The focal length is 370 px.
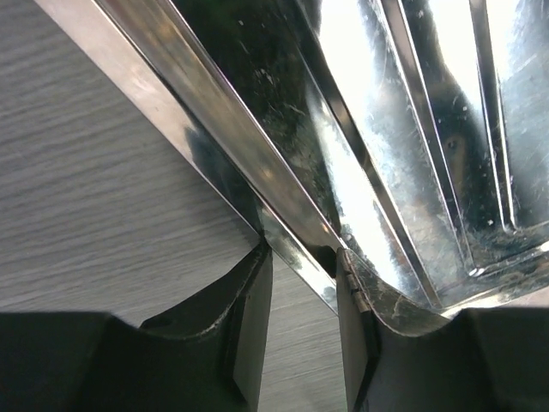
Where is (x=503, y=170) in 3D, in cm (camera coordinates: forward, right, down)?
(13.3, 8.7, -1.4)

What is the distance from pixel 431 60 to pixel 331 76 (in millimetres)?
29

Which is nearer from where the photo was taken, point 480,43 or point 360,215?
point 480,43

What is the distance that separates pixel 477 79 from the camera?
0.348ft

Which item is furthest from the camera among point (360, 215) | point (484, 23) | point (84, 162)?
point (360, 215)

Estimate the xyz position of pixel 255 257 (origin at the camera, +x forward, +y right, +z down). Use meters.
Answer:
(0.129, -0.006, 0.018)

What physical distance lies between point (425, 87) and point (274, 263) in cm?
9.0

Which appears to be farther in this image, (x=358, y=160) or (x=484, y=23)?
(x=358, y=160)

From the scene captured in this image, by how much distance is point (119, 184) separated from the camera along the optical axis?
0.400 ft

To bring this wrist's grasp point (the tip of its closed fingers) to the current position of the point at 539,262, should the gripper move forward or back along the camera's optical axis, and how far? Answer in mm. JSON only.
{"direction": "forward", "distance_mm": 30}

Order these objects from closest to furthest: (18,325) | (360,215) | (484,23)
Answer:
(18,325) < (484,23) < (360,215)

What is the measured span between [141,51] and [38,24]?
2.1 centimetres

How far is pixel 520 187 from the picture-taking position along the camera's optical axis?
0.460 feet

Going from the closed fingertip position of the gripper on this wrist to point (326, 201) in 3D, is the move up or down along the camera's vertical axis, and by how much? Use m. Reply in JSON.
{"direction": "up", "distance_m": 0.020}

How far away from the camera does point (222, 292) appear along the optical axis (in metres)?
0.096

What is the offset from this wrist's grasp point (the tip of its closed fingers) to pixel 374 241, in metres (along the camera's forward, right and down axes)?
(0.005, 0.031, -0.004)

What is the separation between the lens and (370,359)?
0.062 m

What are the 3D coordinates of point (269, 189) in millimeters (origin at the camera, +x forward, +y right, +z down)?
(128, -1, -6)

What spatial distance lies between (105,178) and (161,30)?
51 millimetres

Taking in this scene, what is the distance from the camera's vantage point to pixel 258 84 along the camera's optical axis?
4.03 inches

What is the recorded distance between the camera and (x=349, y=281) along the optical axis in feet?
0.333

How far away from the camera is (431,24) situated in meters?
0.094

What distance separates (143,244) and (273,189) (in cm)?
5.3

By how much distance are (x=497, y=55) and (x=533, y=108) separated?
0.028 meters

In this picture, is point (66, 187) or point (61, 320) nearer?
point (61, 320)

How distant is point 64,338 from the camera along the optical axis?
0.034 metres

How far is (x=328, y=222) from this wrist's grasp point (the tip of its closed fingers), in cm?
1.7
